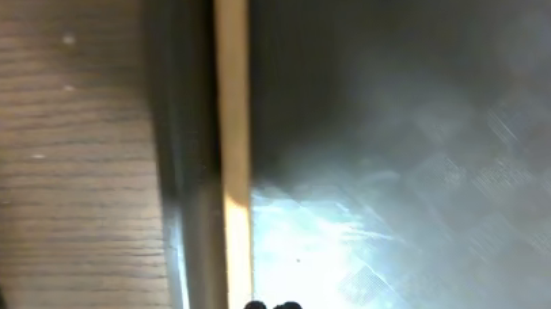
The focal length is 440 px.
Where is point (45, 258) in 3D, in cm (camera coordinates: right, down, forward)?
(-7.0, 3.2, 13.1)

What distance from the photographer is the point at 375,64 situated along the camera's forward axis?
0.110 metres

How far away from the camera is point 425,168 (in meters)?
0.119

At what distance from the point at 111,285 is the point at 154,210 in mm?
31

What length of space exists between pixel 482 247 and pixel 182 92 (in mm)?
95

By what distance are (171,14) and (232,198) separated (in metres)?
0.049

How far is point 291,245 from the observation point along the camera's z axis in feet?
0.419

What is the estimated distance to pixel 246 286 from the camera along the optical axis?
128mm

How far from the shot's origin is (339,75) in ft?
0.366

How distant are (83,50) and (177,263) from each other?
0.063 m

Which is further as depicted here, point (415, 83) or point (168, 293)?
point (168, 293)

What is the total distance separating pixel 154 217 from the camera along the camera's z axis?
0.126 metres

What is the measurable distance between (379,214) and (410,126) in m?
0.026

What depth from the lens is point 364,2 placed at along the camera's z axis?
0.106 metres

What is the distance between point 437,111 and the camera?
114mm

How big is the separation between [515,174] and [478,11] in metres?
0.045

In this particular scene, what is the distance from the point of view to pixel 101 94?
11.5 centimetres

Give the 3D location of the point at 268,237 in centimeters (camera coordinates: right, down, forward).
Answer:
(-0.2, 2.4, 12.7)

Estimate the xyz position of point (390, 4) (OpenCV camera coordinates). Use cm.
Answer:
(2.7, -3.5, 10.6)

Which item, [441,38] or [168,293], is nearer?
[441,38]
